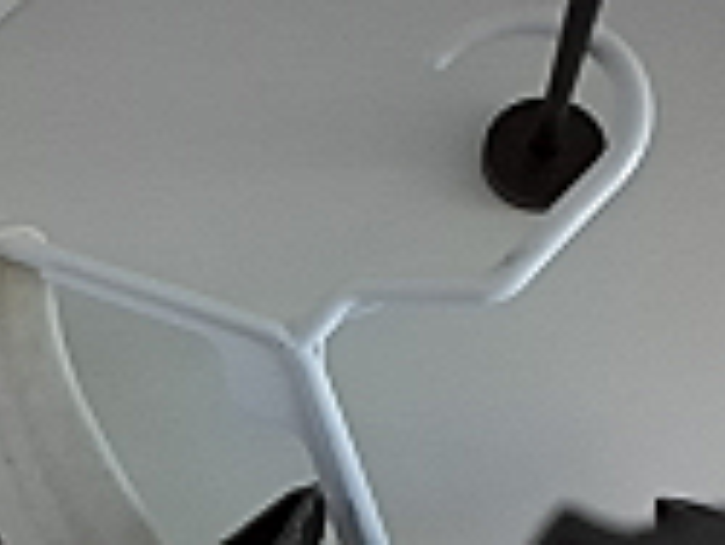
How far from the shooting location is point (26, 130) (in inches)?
10.32

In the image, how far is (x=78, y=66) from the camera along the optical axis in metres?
0.26

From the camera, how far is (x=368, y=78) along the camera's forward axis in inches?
8.63

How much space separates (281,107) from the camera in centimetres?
22.3

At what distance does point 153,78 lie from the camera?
24.5 cm

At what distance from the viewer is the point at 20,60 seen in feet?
0.89
